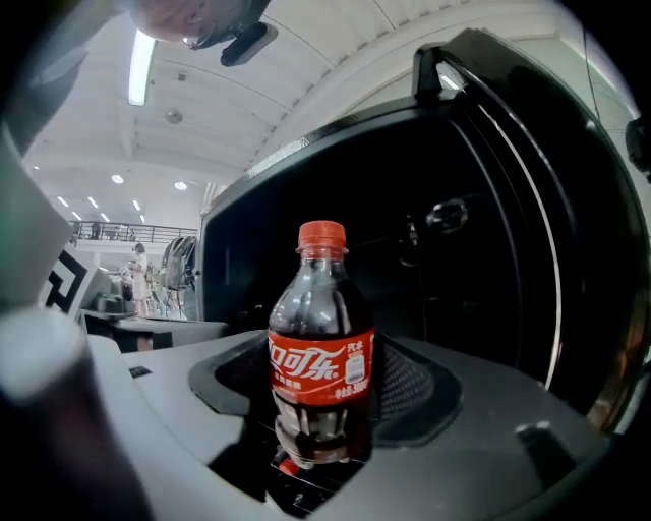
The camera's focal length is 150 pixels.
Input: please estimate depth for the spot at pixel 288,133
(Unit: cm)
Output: 162.3 cm
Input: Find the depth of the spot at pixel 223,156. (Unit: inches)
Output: 76.6 in
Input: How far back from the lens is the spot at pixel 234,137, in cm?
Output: 168.1 cm
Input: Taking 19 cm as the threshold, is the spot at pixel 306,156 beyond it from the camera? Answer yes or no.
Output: no
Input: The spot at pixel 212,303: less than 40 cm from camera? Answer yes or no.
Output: yes
